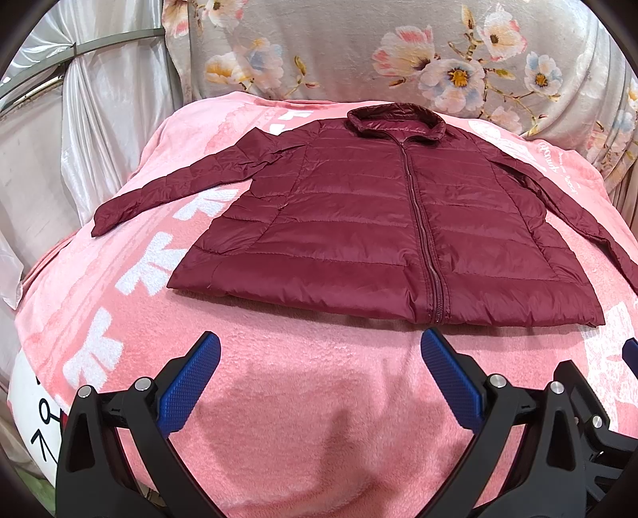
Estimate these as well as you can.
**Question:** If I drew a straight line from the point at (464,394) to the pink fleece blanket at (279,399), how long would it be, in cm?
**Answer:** 13.9 centimeters

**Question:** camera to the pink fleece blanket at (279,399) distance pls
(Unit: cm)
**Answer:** 16.2 centimeters

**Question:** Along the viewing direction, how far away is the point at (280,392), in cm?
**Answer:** 16.5 centimeters

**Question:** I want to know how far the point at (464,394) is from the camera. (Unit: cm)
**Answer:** 6.4 centimeters

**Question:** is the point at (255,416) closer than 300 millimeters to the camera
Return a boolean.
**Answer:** true

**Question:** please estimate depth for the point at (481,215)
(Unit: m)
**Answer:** 0.265 meters

